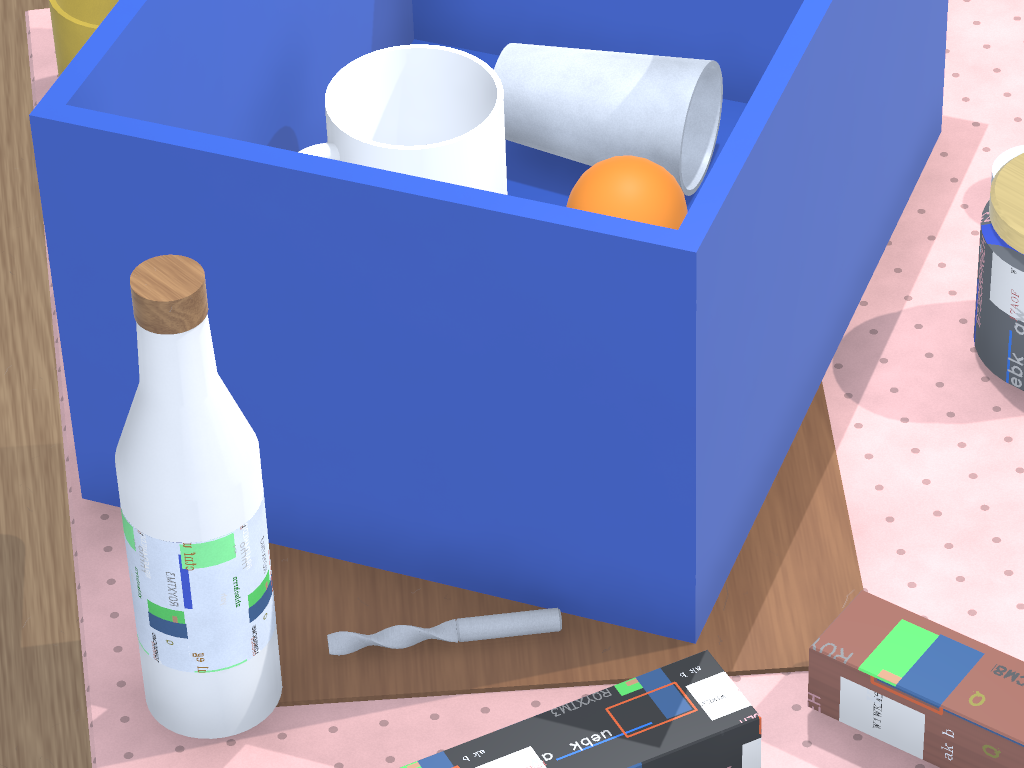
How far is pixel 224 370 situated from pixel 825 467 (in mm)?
290

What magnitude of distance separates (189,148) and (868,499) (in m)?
0.37

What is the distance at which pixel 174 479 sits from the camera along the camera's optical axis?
1551 mm

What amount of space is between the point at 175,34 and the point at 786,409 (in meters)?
0.33

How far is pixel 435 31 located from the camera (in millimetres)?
2026

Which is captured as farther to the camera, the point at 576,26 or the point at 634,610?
the point at 576,26

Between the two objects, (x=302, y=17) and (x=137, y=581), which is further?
(x=302, y=17)

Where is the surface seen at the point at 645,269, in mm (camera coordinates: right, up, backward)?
(55, 47, -1553)

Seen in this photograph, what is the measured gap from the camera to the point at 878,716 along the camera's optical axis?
1622 millimetres

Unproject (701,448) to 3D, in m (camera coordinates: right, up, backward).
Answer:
(0.080, -0.027, -1.614)

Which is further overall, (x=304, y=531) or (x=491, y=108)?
(x=491, y=108)

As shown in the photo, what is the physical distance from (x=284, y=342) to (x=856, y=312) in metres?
0.34

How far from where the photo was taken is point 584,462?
1634 millimetres

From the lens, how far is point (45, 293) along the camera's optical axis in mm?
2847

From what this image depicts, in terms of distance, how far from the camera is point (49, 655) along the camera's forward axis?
255.0cm

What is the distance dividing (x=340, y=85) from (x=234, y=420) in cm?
33.4

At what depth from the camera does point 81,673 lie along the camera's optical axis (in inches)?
99.84

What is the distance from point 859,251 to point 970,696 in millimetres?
308

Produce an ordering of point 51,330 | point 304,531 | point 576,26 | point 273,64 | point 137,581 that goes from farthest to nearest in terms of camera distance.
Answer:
point 51,330 > point 576,26 > point 273,64 > point 304,531 > point 137,581

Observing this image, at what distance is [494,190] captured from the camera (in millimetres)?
1844

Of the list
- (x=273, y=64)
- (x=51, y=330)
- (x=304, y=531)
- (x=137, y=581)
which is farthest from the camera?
(x=51, y=330)

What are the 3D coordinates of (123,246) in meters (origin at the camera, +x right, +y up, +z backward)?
(-0.169, 0.060, -1.652)

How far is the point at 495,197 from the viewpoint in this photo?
156.9 cm
